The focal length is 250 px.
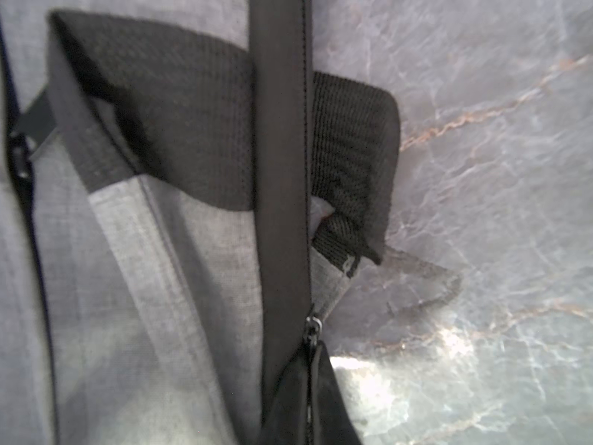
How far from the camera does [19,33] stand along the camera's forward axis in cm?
7.4

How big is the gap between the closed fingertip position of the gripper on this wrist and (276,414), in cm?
3.4

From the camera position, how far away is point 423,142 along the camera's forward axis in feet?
0.253

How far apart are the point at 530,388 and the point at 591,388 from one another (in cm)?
1.7

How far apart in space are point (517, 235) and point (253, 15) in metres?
0.100

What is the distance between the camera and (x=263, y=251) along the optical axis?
0.291 feet

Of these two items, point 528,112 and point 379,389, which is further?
point 379,389

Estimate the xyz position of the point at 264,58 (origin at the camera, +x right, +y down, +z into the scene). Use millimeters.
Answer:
(-10, -45, 74)

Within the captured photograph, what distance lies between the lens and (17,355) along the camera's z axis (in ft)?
0.283

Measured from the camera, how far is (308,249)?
3.34 inches

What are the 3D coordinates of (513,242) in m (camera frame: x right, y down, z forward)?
(0.068, 0.006, 0.076)

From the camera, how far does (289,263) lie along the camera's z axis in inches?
3.41

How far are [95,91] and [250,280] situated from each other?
70 mm

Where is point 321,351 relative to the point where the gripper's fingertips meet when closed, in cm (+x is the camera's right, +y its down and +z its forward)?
(0.5, -1.1, -1.5)

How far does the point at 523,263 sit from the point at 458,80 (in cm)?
5.6

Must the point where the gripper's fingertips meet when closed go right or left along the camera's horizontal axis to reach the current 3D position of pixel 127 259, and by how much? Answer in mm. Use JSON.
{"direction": "left", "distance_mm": 52}

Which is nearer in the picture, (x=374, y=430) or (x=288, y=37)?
(x=288, y=37)

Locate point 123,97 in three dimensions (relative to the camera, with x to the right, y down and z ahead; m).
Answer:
(-0.048, -0.032, 0.070)

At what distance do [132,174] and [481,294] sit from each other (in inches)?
4.39

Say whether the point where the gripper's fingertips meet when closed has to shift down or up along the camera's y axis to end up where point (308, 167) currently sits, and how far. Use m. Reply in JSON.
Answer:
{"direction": "up", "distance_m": 0.067}

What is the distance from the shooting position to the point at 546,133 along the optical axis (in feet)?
0.225

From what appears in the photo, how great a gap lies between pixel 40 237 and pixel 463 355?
0.148 meters

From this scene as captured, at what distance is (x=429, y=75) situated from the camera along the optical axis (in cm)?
7.3

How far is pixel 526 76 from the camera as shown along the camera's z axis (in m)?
0.067
